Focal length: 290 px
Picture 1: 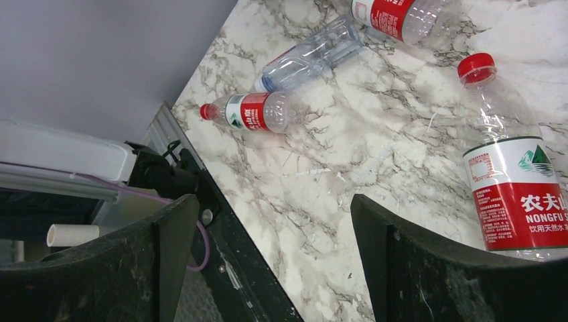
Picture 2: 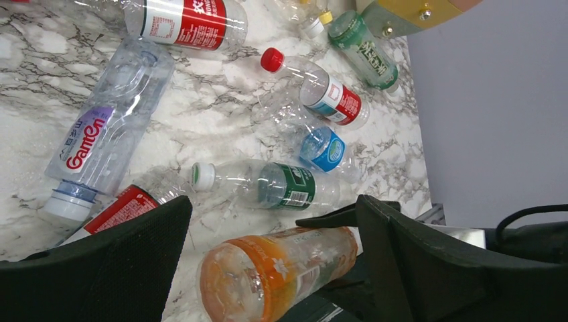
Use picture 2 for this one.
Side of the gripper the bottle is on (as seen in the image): left
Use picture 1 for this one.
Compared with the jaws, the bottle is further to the right in the image.
